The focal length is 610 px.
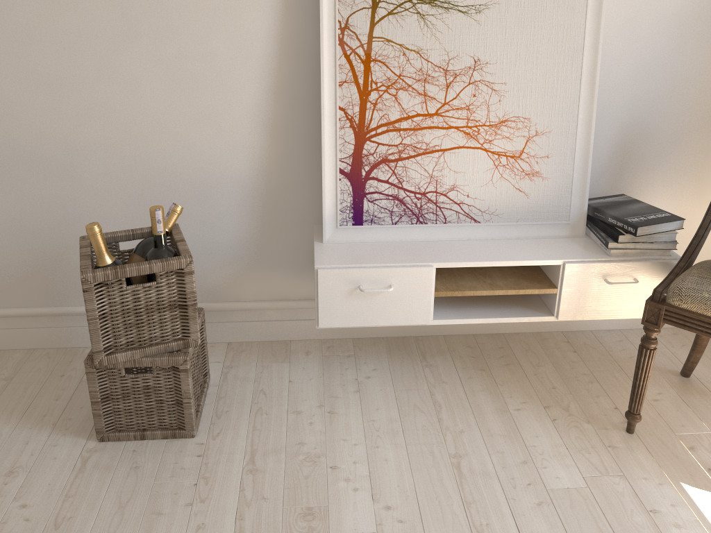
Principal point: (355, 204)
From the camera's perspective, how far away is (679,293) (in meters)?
1.61

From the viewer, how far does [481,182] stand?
1.94m

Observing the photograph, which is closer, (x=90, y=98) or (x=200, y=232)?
(x=90, y=98)

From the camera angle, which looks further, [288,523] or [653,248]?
[653,248]

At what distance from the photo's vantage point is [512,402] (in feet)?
6.23

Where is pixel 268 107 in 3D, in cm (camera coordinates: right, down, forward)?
(-28, -31, 194)

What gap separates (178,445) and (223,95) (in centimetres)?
104

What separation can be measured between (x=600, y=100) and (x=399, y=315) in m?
0.97

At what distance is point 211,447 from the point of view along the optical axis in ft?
5.59

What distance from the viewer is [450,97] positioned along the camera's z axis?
1.87 metres

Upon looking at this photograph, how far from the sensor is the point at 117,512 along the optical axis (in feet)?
4.90

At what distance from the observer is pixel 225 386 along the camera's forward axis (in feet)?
6.45

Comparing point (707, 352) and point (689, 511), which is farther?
point (707, 352)

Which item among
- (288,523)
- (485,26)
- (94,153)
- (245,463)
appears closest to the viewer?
(288,523)

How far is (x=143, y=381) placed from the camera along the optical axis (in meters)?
1.67

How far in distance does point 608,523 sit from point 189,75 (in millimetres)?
1673

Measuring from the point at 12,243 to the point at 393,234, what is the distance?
1.26m

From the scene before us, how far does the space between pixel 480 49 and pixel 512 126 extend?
26 centimetres

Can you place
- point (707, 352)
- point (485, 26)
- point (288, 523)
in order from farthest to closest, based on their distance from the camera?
point (707, 352) > point (485, 26) > point (288, 523)

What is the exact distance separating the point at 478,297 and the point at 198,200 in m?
0.98

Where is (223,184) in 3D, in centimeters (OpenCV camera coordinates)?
(-43, -7, 202)

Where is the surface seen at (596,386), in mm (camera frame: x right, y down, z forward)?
(778, 587, 1976)

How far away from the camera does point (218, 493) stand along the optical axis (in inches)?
61.1
